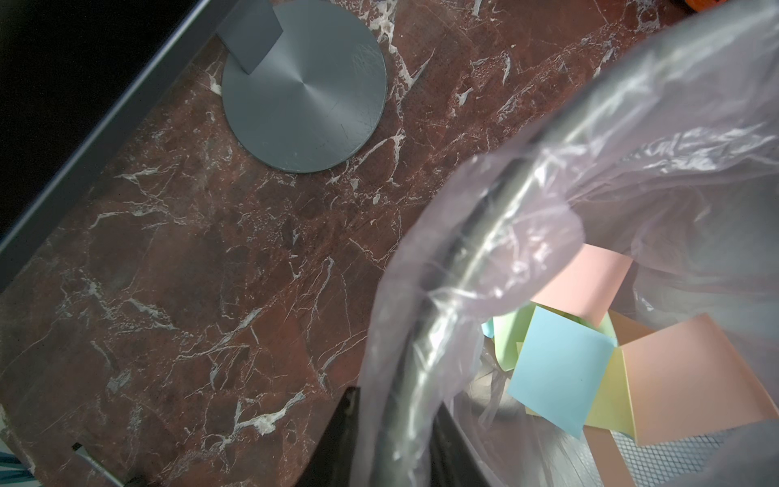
The pink sticky note near column 580, row 291 closer than 400 mm to the fingertips?
=> yes
